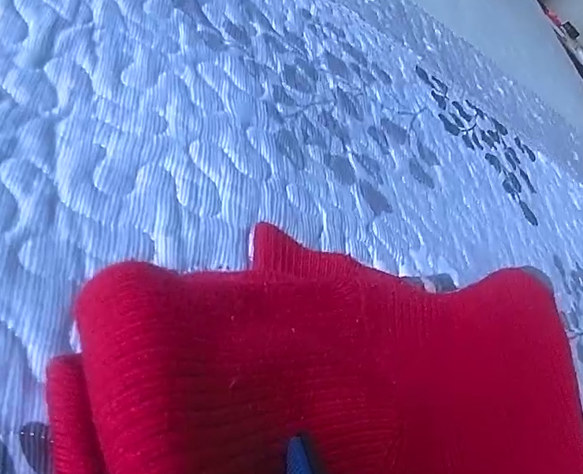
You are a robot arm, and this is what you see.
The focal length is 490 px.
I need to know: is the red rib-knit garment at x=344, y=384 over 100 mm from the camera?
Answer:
Yes.
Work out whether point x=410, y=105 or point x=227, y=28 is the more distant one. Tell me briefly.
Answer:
point x=410, y=105
